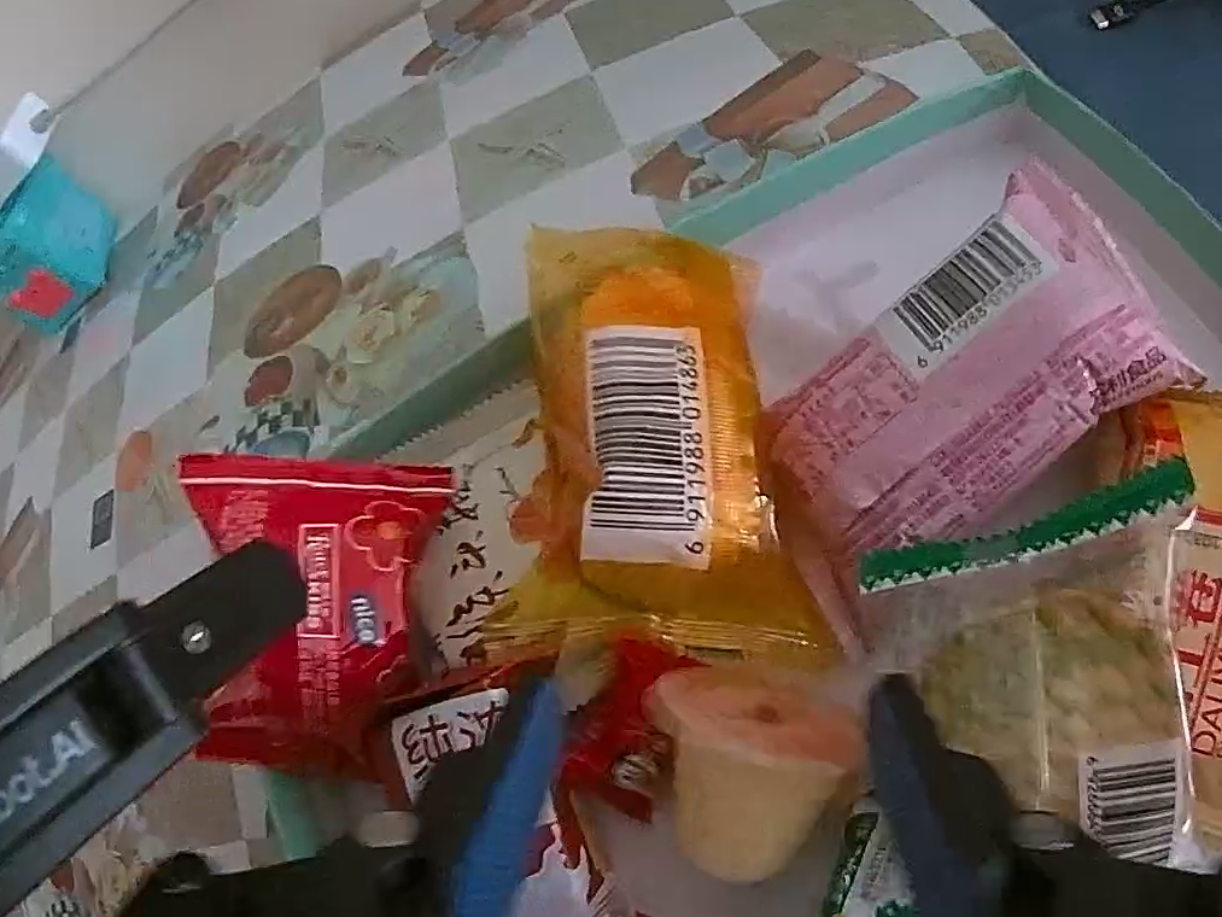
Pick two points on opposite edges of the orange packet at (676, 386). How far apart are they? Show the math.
Actual span ≈ 8.9 cm
Endpoints: (662, 638), (685, 239)
Span in pixels = √((685 - 662)² + (638 - 239)²) = 400 px
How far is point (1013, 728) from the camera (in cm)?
11.0
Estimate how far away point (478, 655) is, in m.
0.165
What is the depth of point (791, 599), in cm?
15.1
